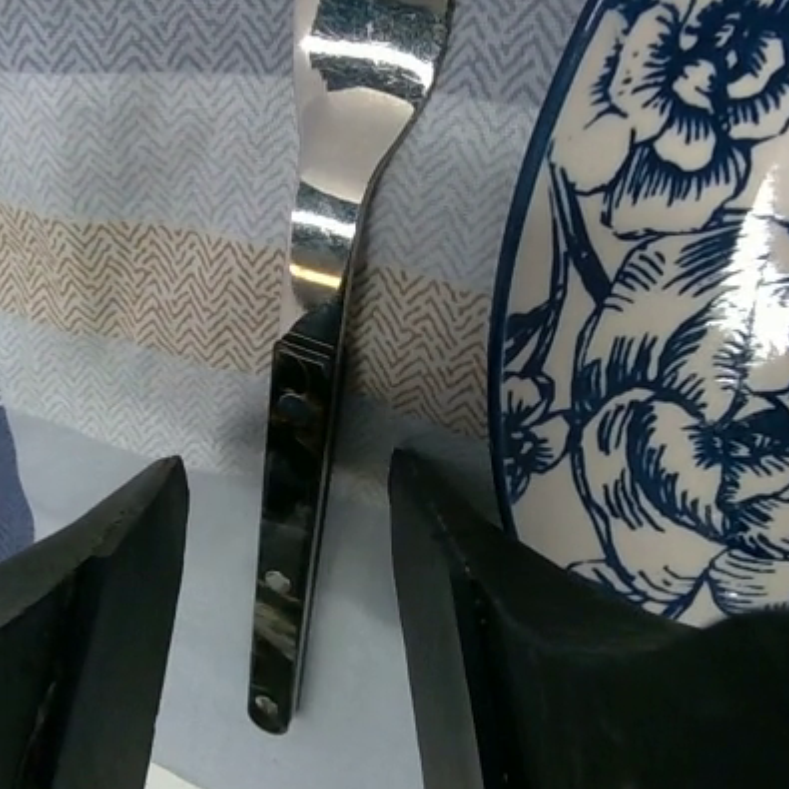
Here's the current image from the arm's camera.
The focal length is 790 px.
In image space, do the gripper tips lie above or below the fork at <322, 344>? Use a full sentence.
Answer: In the image, the gripper tips are below the fork at <322, 344>.
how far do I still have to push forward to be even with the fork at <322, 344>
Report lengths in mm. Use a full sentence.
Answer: Looking down the gripper's axis, the fingertips are behind the fork at <322, 344> by 9 millimetres.
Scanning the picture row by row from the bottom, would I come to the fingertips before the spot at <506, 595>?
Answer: No.
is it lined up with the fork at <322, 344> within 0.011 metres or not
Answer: No
